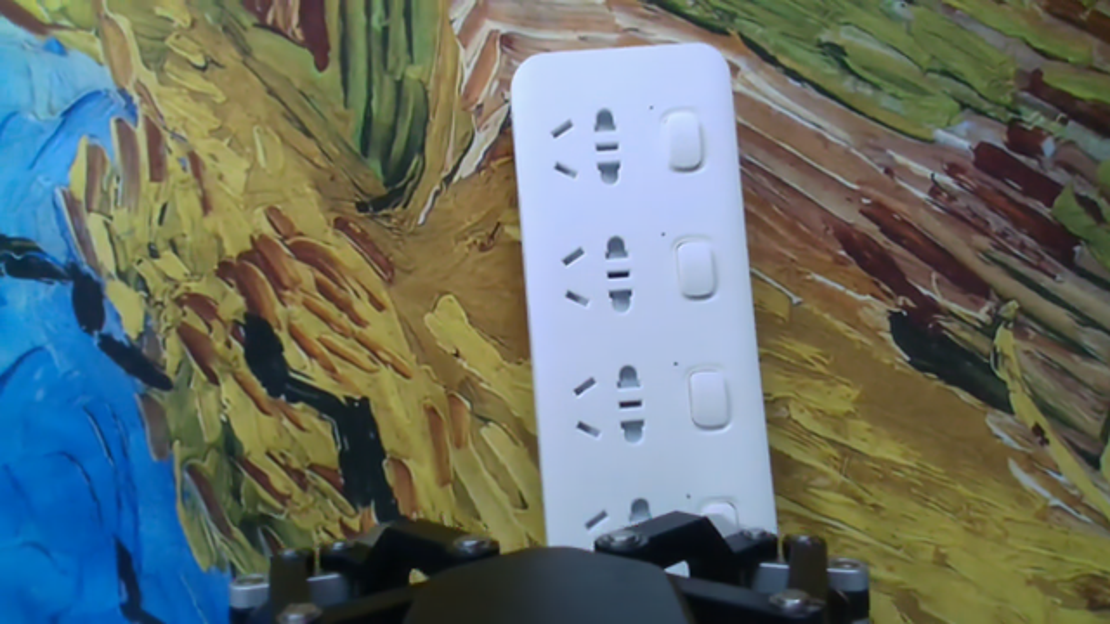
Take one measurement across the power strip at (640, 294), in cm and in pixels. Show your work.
Actual span ≈ 7.2 cm
Endpoints: (527, 304), (750, 285)
Span in the image = √((750 - 527)² + (304 - 285)²) = 224 px
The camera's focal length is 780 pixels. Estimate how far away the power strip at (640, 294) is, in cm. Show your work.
Depth = focal length · actual span / span in the image = 780 · 7.2 / 224 = 25.1 cm
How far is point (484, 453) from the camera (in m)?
0.275
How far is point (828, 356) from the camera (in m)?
0.283
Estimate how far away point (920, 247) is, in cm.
28.7
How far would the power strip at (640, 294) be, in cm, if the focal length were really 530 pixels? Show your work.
Depth = focal length · actual span / span in the image = 530 · 7.2 / 224 = 17.0 cm
